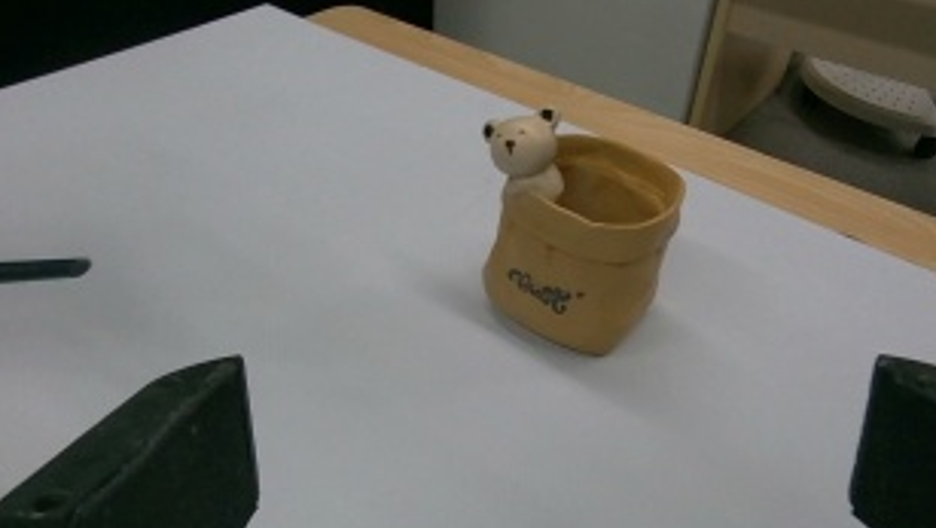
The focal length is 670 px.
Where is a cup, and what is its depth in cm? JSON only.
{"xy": [586, 251], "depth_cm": 27.3}
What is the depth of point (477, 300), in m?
0.34
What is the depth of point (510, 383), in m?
0.30
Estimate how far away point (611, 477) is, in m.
0.27
